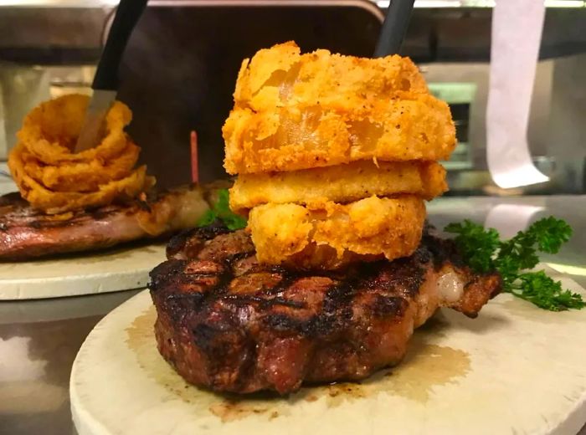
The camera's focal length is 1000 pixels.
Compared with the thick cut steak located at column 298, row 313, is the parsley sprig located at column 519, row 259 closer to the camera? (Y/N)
N
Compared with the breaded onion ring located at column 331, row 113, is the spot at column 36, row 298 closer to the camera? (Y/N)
N
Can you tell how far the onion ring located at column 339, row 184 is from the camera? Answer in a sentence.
From where the picture was taken, the onion ring located at column 339, row 184 is about 17.1 inches away.
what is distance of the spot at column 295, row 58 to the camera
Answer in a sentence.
The spot at column 295, row 58 has a depth from the camera of 17.2 inches.
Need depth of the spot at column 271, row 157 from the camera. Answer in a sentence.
Along the camera's viewing axis, the spot at column 271, row 157 is 16.8 inches out.
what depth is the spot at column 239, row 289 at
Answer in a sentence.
Along the camera's viewing axis, the spot at column 239, row 289 is 16.8 inches out.
